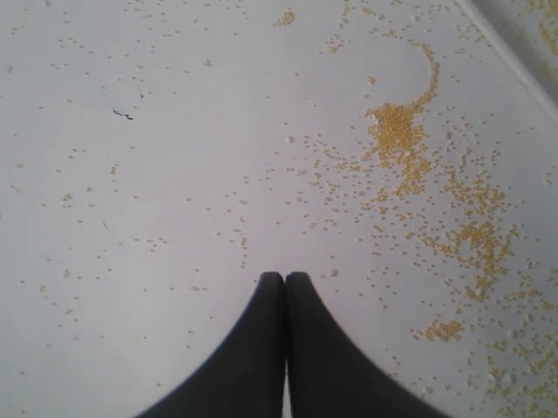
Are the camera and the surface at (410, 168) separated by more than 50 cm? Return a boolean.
false

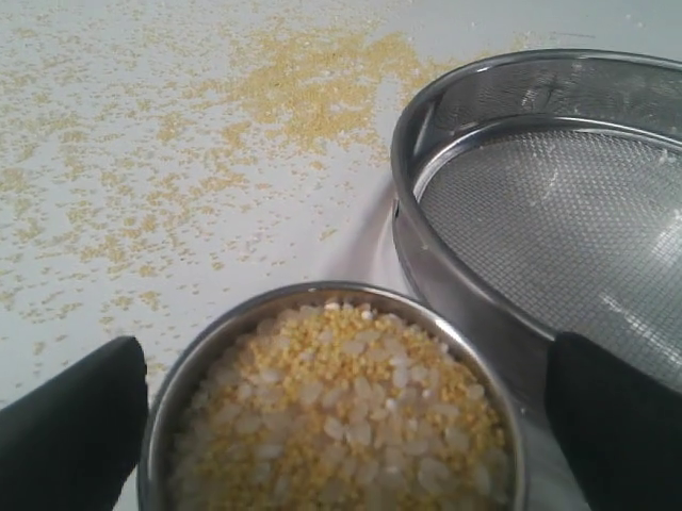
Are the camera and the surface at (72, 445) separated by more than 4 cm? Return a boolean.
true

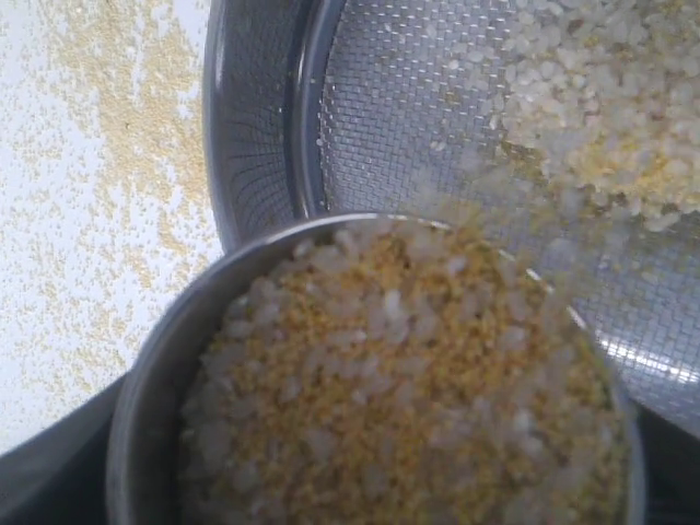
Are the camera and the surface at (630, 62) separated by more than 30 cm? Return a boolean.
false

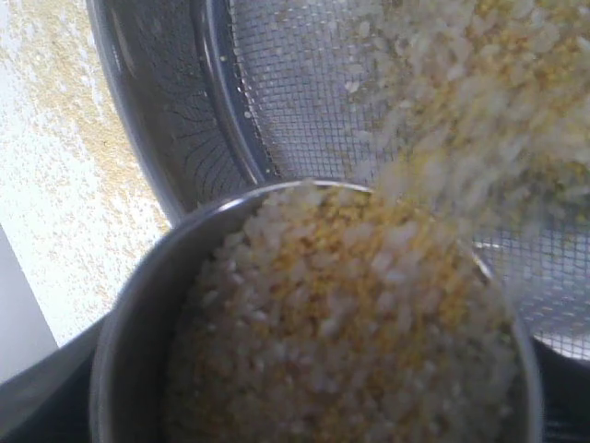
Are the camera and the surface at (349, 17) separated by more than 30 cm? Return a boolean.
false

